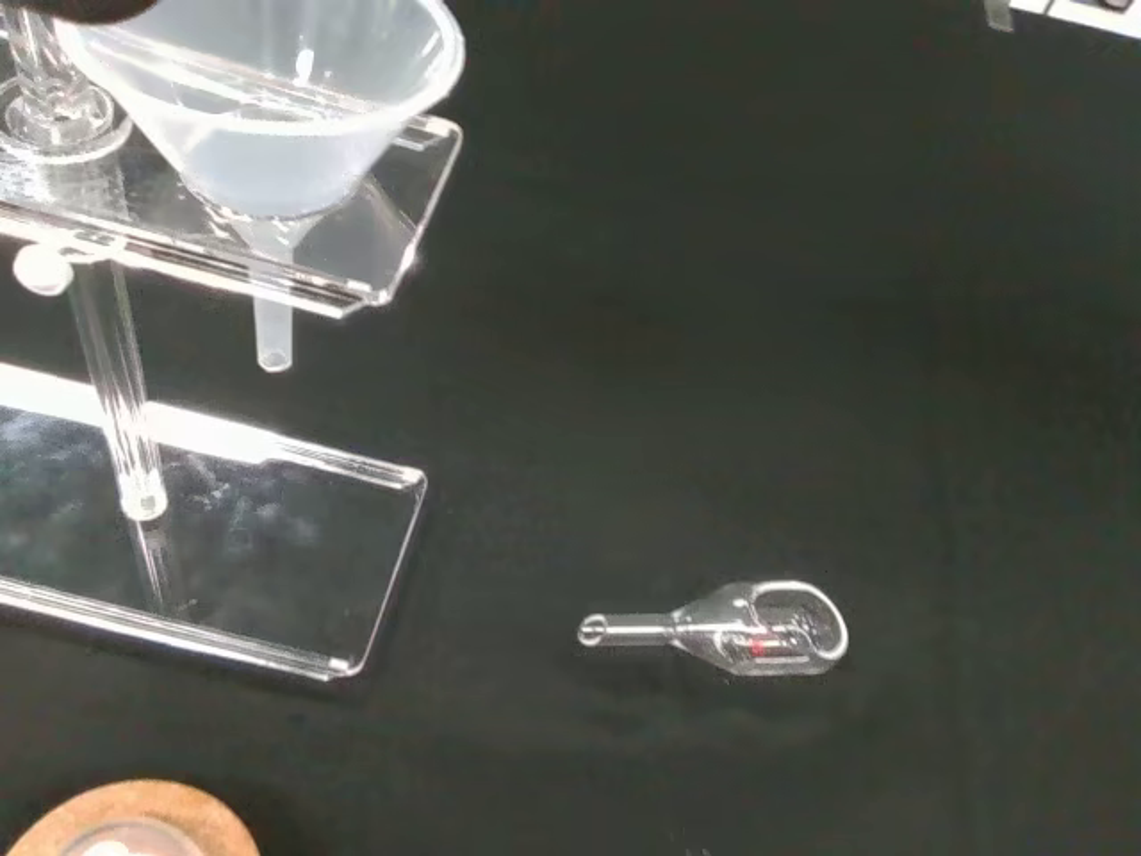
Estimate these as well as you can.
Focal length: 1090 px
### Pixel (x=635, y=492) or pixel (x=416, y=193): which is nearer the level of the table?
Pixel (x=635, y=492) is lower.

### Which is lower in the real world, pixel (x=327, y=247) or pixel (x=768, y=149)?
It's pixel (x=768, y=149).

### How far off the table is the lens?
The camera is at 37.4cm.

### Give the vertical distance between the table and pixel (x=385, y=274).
Its height is 18.6cm.

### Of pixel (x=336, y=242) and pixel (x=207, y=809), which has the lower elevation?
It's pixel (x=207, y=809).

